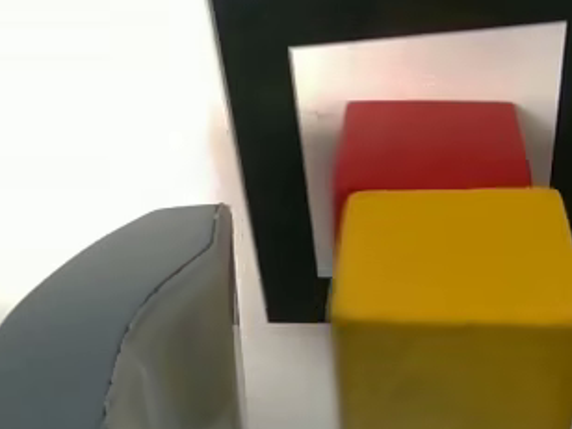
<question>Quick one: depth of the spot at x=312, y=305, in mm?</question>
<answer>about 223 mm</answer>
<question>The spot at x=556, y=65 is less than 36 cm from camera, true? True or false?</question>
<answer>true</answer>
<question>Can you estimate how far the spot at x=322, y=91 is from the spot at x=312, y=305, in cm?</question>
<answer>about 7.0 cm</answer>
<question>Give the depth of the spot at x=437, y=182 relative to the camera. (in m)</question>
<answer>about 0.150 m</answer>
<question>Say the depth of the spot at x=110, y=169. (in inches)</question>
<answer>about 8.1 in</answer>
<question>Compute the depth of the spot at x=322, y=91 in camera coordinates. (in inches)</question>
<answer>about 7.3 in</answer>
